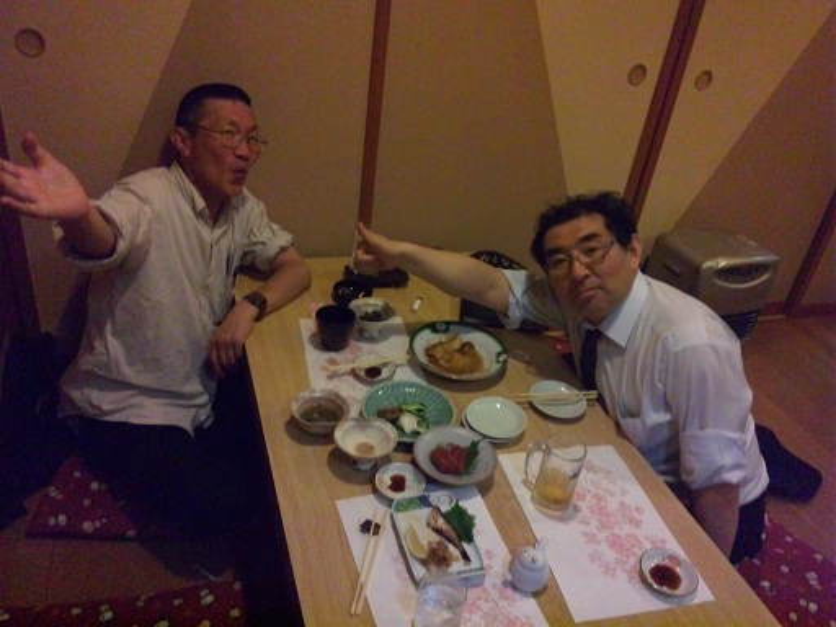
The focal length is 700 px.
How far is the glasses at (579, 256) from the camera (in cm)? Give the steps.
Edge pixels: (545, 268), (611, 248)
Real size ~ 13.2 cm
Size in pixels = sqrt((611 - 545)**2 + (268 - 248)**2) = 69 px
Depth = focal length * real size / size in pixels = 700 * 13.2 / 69 = 133.9 cm
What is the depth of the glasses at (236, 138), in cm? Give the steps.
Edge pixels: (197, 129), (268, 144)
Real size ~ 16.3 cm
Size in pixels = sqrt((268 - 197)**2 + (144 - 129)**2) = 73 px
Depth = focal length * real size / size in pixels = 700 * 16.3 / 73 = 156.3 cm
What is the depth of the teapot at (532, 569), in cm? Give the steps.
Edge pixels: (538, 540), (538, 591)
Real size ~ 8.4 cm
Size in pixels = 591 - 540 = 51 px
Depth = focal length * real size / size in pixels = 700 * 8.4 / 51 = 115.3 cm
